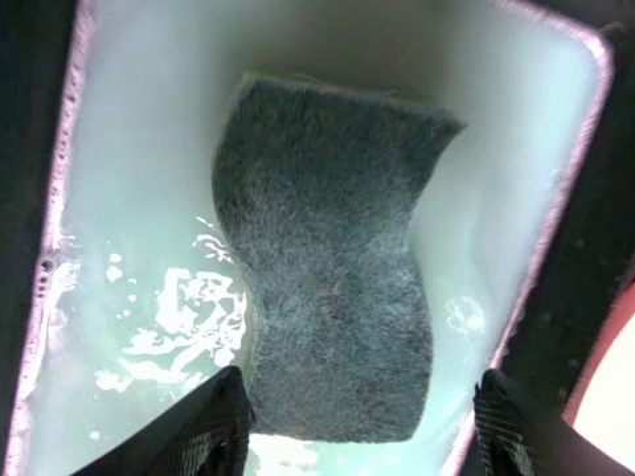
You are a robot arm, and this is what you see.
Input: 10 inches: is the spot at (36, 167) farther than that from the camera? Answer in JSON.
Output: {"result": false}
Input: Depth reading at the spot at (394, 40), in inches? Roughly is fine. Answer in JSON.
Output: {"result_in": 5}
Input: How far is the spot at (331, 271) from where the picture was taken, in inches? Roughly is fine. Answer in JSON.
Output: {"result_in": 5}
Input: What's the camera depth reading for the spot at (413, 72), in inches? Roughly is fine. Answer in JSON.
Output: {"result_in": 5}
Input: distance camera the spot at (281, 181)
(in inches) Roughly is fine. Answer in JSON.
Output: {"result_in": 5}
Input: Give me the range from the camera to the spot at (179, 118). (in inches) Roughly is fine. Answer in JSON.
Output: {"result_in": 5}
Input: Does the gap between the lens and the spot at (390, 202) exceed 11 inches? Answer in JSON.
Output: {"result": false}
